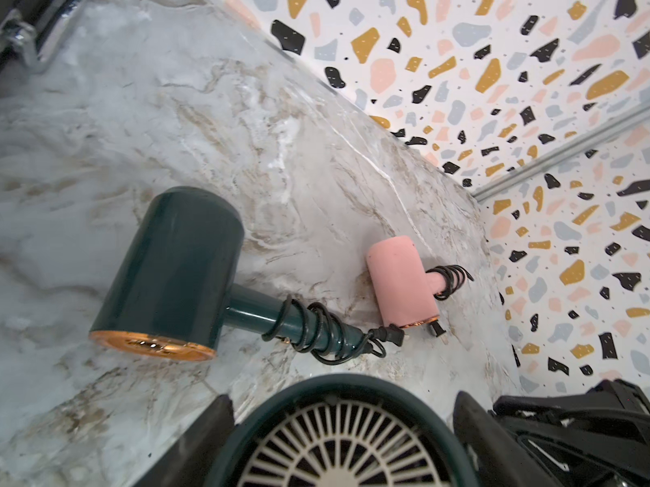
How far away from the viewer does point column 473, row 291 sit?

Depth: 58.9cm.

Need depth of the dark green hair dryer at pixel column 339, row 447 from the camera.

Looks like 6.9cm.

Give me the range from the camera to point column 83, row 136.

Roughly 24.5cm.

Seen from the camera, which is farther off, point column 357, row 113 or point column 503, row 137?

Point column 503, row 137 sits farther back.

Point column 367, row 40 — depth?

Around 45.3cm.

